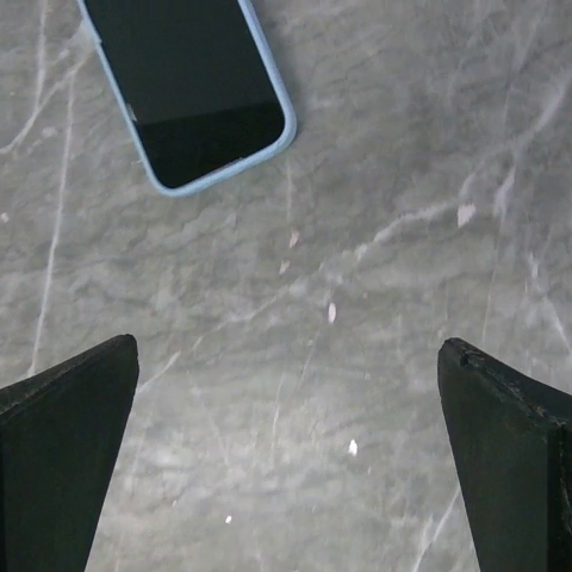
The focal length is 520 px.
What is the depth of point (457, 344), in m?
0.134
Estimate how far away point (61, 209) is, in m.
0.273
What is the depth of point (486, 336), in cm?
23.0
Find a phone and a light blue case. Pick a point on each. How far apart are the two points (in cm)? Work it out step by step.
Phone: pixel (184, 50), depth ≈ 23.6 cm
Light blue case: pixel (278, 145), depth ≈ 23.0 cm
Offset across the image ≈ 6.3 cm
Depth offset = 23.6 - 23.0 = 0.6 cm
Total distance = sqrt(offset across the image^2 + depth offset^2) = sqrt(6.3^2 + 0.6^2) = 6.3 cm
